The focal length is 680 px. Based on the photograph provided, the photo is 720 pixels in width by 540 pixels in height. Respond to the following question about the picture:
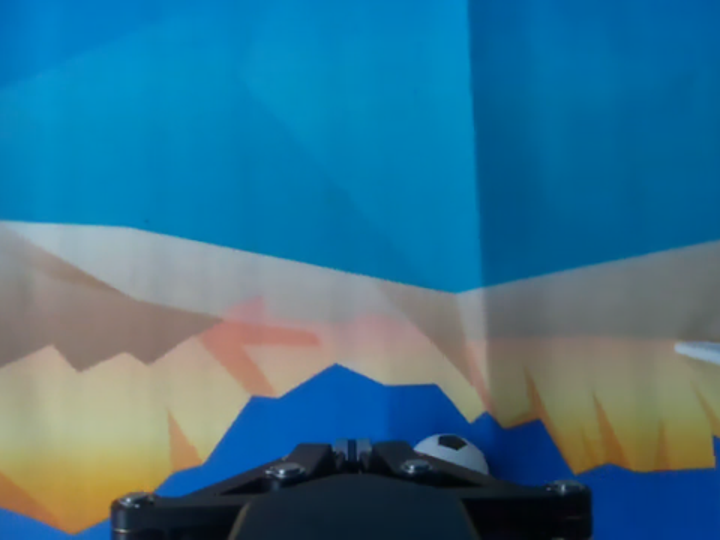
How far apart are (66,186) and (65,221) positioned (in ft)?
0.05

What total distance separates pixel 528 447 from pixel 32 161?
0.25 m

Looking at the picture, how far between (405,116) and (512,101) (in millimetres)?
45

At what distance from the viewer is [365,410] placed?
0.29 m

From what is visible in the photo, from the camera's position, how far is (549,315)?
0.918 ft

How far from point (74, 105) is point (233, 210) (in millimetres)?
89

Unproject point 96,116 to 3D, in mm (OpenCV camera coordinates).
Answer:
(-119, -70, 308)

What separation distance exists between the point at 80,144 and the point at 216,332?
106 millimetres

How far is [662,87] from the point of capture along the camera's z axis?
0.28 metres

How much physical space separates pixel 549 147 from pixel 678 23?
0.241 ft

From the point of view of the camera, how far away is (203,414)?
29.5 centimetres

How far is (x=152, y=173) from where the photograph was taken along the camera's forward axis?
0.30 meters

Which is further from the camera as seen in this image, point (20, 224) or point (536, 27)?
point (20, 224)

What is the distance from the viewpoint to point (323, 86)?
29.7 centimetres

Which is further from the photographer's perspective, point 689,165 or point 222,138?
point 222,138

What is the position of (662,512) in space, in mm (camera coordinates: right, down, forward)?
(120, 96, 270)

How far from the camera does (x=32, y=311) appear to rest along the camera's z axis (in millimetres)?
306

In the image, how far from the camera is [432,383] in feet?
0.93

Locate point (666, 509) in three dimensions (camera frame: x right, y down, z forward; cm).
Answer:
(12.2, 9.5, 27.0)

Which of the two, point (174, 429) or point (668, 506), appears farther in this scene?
point (174, 429)

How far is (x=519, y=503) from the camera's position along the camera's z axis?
0.12 meters
